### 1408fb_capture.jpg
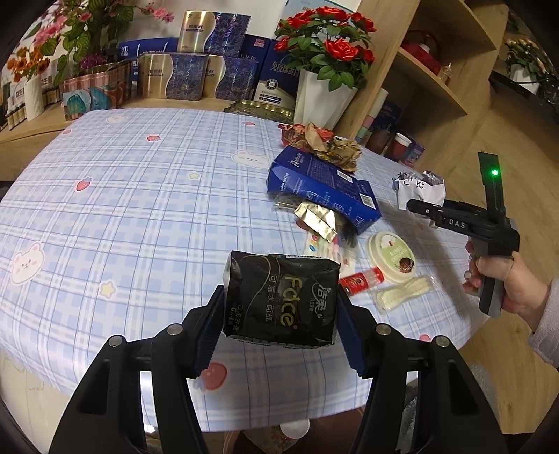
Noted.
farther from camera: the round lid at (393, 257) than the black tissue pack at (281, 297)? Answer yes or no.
yes
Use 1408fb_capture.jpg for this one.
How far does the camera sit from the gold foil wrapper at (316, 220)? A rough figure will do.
about 25 cm
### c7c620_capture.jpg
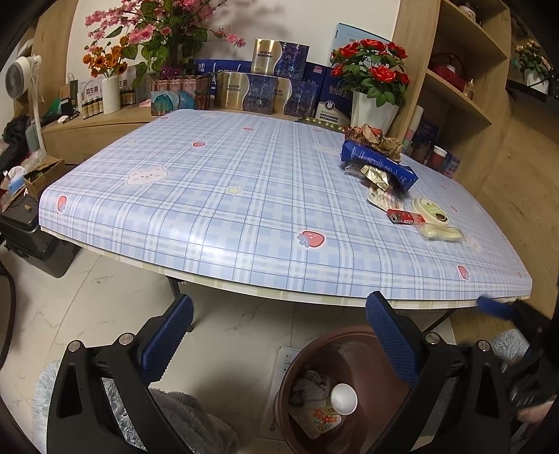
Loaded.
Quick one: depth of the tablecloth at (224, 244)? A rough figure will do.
about 20 cm
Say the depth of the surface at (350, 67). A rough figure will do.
about 50 cm
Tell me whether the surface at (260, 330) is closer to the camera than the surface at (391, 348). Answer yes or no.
no
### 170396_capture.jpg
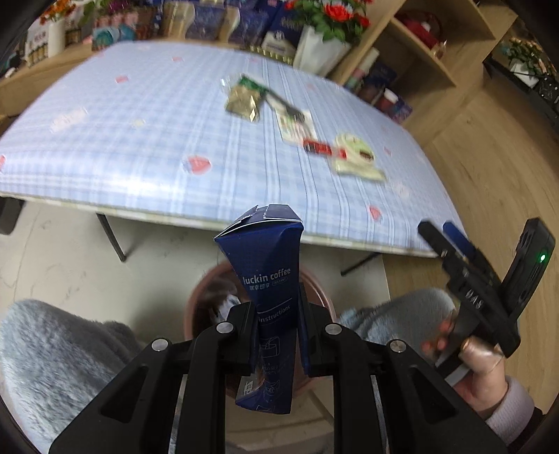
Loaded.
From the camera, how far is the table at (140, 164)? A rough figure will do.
about 19 cm
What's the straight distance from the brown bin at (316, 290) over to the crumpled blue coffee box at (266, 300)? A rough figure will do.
about 31 cm
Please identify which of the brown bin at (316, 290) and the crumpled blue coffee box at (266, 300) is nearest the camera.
the crumpled blue coffee box
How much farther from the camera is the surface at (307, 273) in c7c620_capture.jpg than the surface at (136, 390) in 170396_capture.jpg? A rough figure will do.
16 cm
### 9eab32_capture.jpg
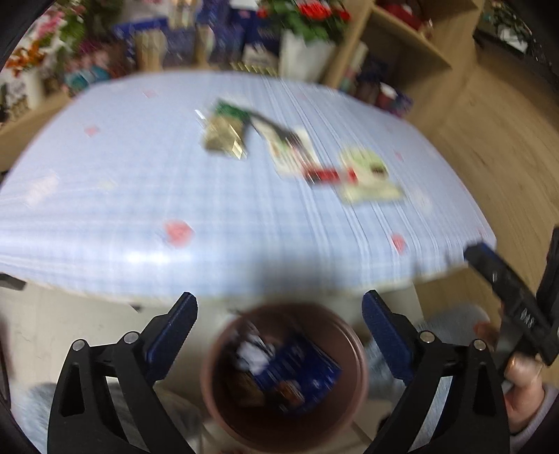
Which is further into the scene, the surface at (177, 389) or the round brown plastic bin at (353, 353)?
the surface at (177, 389)
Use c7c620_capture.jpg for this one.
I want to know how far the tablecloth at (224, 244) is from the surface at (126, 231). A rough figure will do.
about 12 cm
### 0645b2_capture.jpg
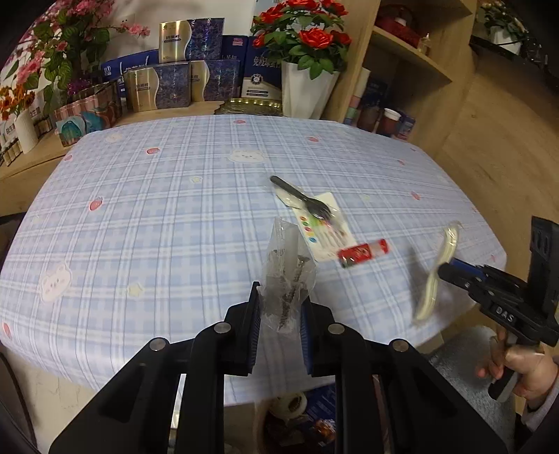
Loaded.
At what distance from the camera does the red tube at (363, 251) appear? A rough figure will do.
about 26 cm
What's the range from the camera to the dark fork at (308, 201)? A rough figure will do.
about 29 cm
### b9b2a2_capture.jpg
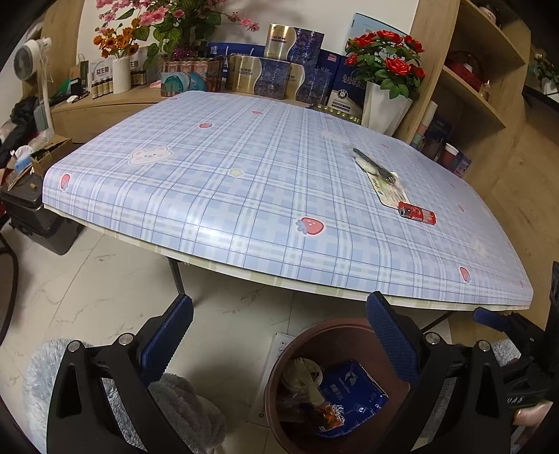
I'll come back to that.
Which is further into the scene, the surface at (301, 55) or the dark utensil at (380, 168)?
the surface at (301, 55)
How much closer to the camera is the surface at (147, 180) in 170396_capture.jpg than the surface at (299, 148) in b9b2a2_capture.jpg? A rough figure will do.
16 cm
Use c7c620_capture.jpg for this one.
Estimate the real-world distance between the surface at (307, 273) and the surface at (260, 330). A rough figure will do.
about 50 cm
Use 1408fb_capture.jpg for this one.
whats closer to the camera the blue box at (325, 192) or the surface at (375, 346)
the surface at (375, 346)
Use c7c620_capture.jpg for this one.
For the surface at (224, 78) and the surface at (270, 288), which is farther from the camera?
the surface at (224, 78)
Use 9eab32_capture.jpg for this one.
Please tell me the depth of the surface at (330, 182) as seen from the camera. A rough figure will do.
about 26 cm
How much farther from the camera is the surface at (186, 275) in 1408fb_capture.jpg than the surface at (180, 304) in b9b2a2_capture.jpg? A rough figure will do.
9 cm
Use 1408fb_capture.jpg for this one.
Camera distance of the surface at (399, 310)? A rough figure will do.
about 23 cm
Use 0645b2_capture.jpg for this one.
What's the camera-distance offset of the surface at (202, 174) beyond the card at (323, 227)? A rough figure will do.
about 5 cm
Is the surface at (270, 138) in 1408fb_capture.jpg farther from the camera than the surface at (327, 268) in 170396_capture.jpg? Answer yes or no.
no
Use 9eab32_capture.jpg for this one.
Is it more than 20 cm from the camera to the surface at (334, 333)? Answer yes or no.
yes
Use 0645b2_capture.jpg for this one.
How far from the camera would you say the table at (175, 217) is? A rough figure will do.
about 26 cm
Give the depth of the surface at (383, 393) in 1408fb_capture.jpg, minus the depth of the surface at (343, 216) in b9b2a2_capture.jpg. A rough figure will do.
-20 cm
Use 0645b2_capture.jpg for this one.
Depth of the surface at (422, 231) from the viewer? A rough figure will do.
about 33 cm
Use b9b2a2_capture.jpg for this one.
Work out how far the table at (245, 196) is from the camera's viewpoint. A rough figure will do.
about 23 cm
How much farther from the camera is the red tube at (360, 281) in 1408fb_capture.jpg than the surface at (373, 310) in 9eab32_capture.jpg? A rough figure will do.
13 cm
